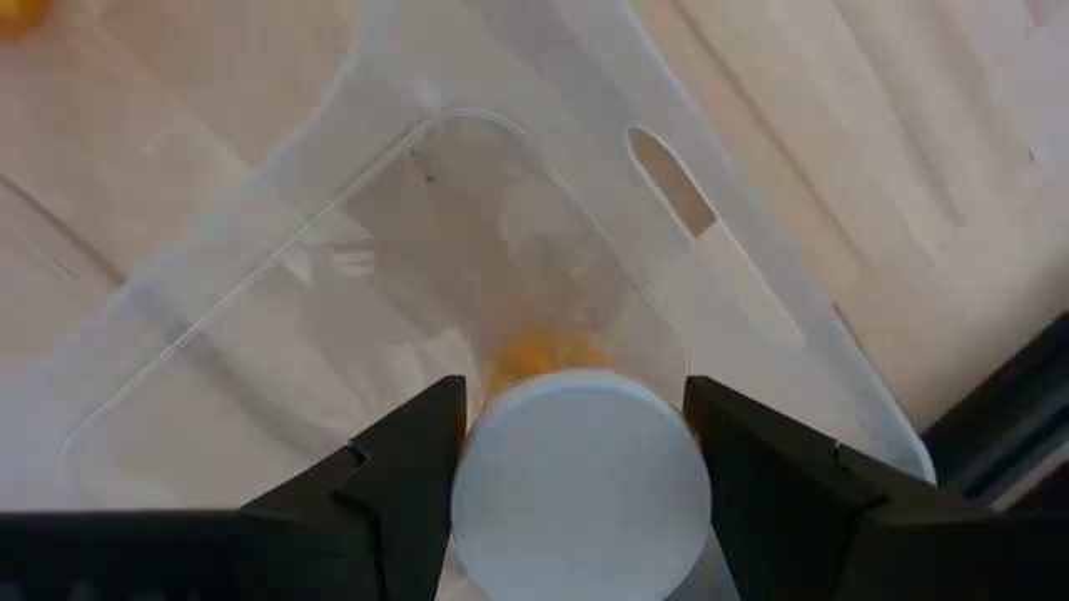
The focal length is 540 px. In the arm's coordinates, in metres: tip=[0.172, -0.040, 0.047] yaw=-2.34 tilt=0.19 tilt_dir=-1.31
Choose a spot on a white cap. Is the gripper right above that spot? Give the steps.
White cap: at (585, 498)
Where the gripper would land: (582, 394)
Gap right in the picture ≈ -0.004 m
Gap up in the picture ≈ -0.008 m
Picture right, in the arm's axes = (cos(yaw), sin(yaw)) = (cos(-2.34), sin(-2.34)) = (-0.696, -0.718)
Picture up, in the arm's axes = (-sin(yaw), cos(yaw)) = (0.718, -0.696)
Move = gap right × picture right + gap up × picture up = -0.004 × (-0.696, -0.718) + (-0.008) × (0.718, -0.696) = (-0.003, 0.008) m
Goal = tip + move = (0.172, -0.040) + (-0.003, 0.008) = (0.169, -0.032) m
Distance to move = √((-0.003)² + 0.008²) = 0.009 m
Lined up (within 0.02 m)? 0.009 < 0.02, so yes
